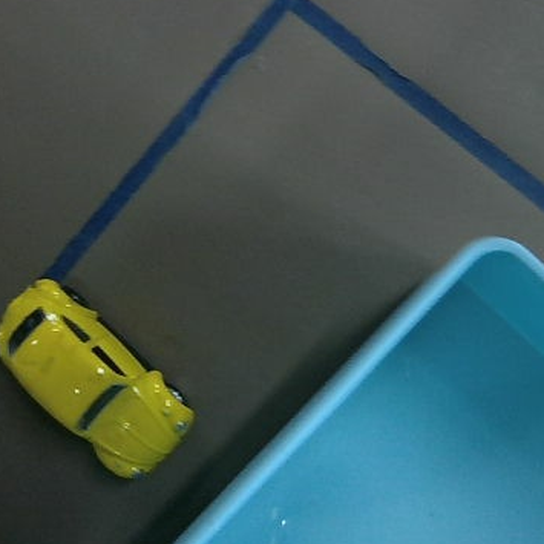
How wide is the yellow beetle toy car at (69, 360), so I know how far to open the claw in mm? Just the number.
46
What's the range from the camera to the yellow beetle toy car at (69, 360) in mm? Just the number.
330
Guess how far the blue bin at (498, 460) is from the lens. Measure in mm. Just the number.
340
